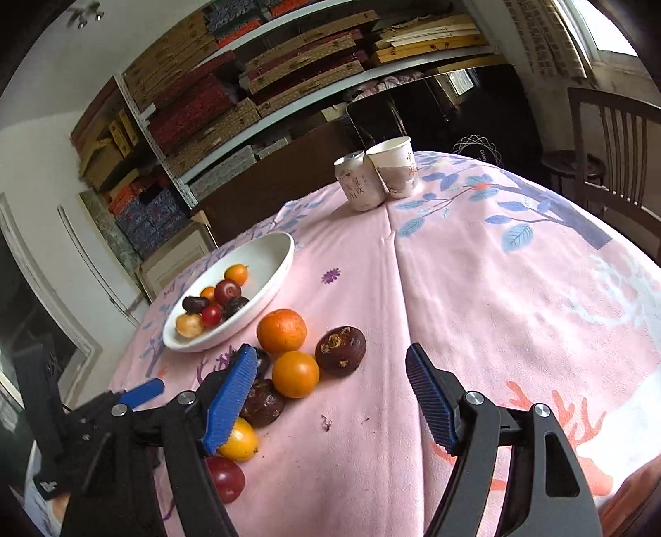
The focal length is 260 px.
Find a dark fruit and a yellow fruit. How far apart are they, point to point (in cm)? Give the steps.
Dark fruit: at (341, 349), depth ≈ 18.3 cm
Yellow fruit: at (242, 444), depth ≈ 14.8 cm
Offset in the image plane ≈ 9.8 cm
Depth offset = 18.3 - 14.8 = 3.5 cm
Straight-line distance = √(offset in the image plane² + depth offset²) = √(9.8² + 3.5²) = 10.4 cm
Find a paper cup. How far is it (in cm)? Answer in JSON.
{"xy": [393, 159], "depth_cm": 32.8}
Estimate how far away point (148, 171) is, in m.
1.316
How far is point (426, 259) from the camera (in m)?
0.237
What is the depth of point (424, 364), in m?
0.091
